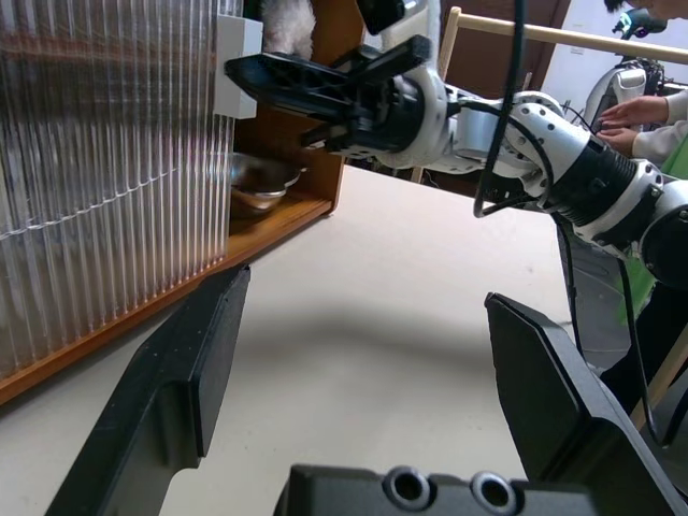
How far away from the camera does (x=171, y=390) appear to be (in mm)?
66

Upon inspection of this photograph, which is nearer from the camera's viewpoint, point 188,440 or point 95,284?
point 188,440

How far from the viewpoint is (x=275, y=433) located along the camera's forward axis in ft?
0.723

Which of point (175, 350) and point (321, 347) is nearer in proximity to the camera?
point (175, 350)

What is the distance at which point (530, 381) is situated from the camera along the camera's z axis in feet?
0.280

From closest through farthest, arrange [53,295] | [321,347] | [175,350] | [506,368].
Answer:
[175,350]
[506,368]
[53,295]
[321,347]

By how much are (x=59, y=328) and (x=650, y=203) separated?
0.361m

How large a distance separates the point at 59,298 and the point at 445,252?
35.3 centimetres

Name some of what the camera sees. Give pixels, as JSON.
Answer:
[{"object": "steel bowl", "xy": [253, 183]}]

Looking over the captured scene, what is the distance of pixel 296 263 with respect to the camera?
1.286ft

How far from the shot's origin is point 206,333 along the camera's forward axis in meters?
0.074

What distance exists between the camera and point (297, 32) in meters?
0.356

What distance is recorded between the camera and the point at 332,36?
40.4cm

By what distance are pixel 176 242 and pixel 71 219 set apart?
2.84 inches

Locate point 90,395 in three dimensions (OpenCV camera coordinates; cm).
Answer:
(-13.5, 7.2, 22.5)

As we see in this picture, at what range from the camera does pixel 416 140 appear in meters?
0.265

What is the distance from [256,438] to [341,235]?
0.271 m

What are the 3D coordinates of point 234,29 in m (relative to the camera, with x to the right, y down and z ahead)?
(-0.059, -0.126, 0.230)
